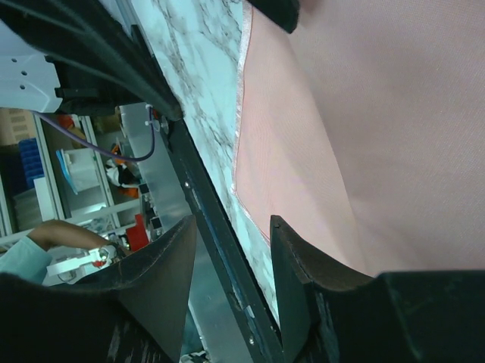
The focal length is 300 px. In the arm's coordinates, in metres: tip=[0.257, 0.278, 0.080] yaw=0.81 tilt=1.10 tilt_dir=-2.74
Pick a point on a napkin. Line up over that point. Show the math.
Napkin: pixel (364, 135)
Where the gripper would land: (329, 189)
Gap right in the picture ~ 0.017 m
Gap up in the picture ~ 0.039 m
Picture right, in the arm's axes = (cos(yaw), sin(yaw)) = (cos(0.81), sin(0.81)) = (0.689, 0.724)
Picture up, in the arm's axes = (-sin(yaw), cos(yaw)) = (-0.724, 0.689)
Move = gap right * picture right + gap up * picture up = 0.017 * (0.689, 0.724) + 0.039 * (-0.724, 0.689) = (-0.017, 0.039) m
New position = tip + move = (0.257, 0.278) + (-0.017, 0.039) = (0.240, 0.317) m
Distance to move = sqrt((-0.017)**2 + 0.039**2) = 0.043 m
Lined up already (within 0.02 m)? 0.043 >= 0.02, so no
